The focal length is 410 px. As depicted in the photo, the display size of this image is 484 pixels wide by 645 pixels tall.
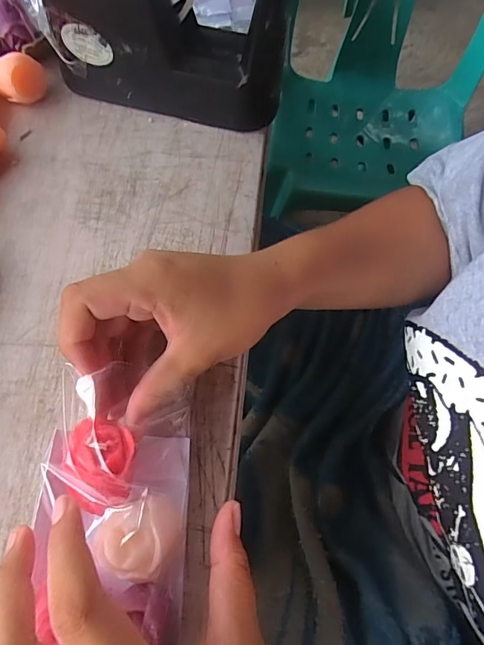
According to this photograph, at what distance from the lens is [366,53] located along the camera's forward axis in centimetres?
87.6

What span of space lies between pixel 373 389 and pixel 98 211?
0.284m

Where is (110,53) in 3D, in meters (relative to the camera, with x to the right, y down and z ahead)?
(-0.098, -0.200, 0.281)

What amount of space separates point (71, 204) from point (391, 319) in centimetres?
28.8

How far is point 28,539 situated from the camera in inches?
6.92

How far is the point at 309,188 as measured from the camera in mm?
715

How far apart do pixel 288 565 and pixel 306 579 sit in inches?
0.65

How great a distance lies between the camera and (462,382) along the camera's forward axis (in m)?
0.259

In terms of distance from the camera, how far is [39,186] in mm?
290

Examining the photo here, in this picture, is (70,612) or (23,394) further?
(23,394)

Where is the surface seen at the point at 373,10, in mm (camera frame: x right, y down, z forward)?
(269, -646, 825)

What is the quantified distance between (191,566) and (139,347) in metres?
0.119

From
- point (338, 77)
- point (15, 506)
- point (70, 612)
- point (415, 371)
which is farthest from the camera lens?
point (338, 77)

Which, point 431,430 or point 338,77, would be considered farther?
point 338,77

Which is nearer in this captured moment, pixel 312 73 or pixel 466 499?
pixel 466 499

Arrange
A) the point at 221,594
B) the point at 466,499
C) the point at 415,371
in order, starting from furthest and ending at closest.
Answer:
the point at 415,371 → the point at 466,499 → the point at 221,594

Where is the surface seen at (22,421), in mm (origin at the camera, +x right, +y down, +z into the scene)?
(-127, 57, 231)

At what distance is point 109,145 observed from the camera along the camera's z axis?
30.8cm

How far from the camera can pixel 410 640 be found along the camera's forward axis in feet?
0.985

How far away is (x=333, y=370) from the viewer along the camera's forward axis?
0.387m

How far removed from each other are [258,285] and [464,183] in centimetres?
16.5

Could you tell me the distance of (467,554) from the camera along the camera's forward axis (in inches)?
9.96
